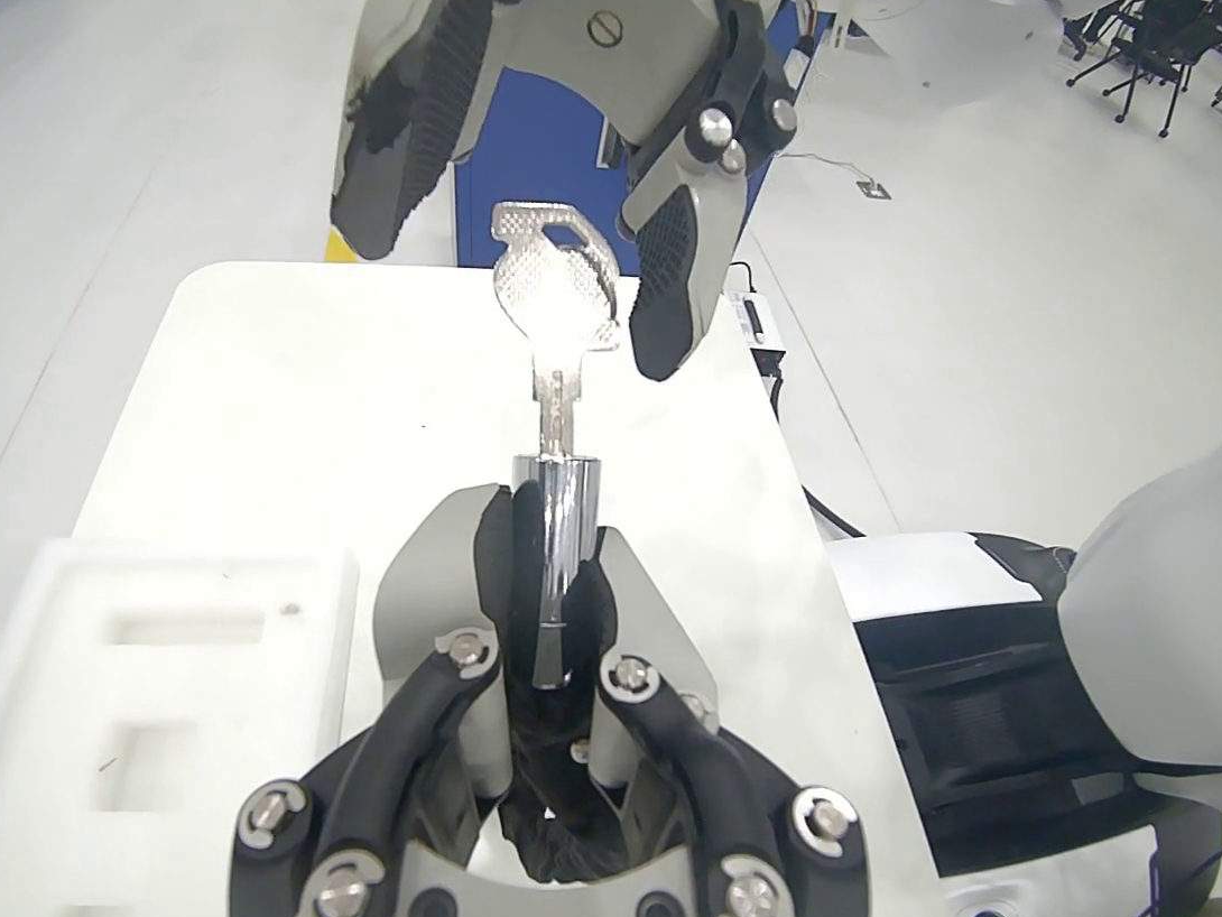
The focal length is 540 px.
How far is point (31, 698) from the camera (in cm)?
29.8
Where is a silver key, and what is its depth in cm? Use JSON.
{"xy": [558, 293], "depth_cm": 11.9}
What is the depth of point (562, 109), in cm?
89.9
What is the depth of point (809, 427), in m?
1.359
